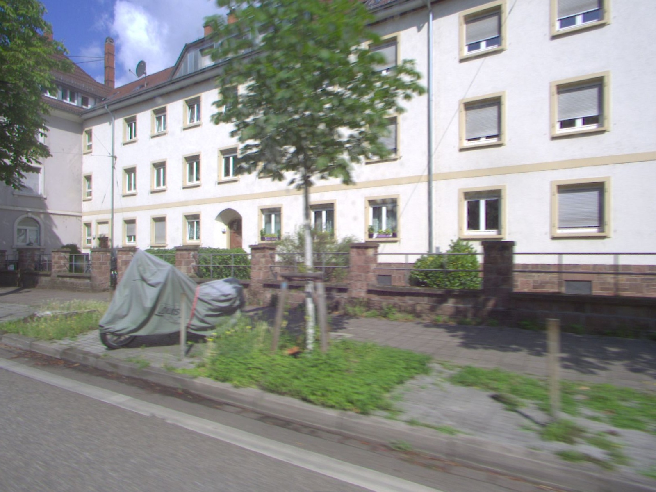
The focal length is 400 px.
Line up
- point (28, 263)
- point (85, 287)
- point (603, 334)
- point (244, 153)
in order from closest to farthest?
point (244, 153), point (603, 334), point (85, 287), point (28, 263)

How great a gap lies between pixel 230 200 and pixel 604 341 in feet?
53.9

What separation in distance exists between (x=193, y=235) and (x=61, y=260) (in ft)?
21.4

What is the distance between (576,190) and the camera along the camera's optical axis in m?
12.4

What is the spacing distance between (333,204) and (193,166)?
953 cm

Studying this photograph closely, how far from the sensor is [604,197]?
11991mm

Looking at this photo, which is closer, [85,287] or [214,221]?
[85,287]

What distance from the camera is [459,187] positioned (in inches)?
551

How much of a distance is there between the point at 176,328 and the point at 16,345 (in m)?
3.13

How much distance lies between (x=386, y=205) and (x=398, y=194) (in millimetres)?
713

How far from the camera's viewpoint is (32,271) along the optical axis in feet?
56.9

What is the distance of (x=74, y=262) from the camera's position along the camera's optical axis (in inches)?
630

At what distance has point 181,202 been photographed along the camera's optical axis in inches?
846

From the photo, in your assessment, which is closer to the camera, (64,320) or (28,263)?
(64,320)

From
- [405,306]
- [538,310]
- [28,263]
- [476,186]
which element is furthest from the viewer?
[28,263]

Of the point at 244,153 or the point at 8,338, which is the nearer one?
the point at 244,153

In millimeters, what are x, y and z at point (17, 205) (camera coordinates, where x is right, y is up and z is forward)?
(-18170, 2268, 23324)

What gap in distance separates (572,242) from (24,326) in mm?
14033

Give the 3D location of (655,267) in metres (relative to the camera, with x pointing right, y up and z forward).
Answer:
(9.04, -0.58, 11.25)

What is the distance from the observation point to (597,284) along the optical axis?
39.0 feet

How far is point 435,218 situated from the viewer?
47.4ft

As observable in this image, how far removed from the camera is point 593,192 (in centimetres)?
1218

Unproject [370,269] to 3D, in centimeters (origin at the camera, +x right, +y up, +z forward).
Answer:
(95, -52, 917)
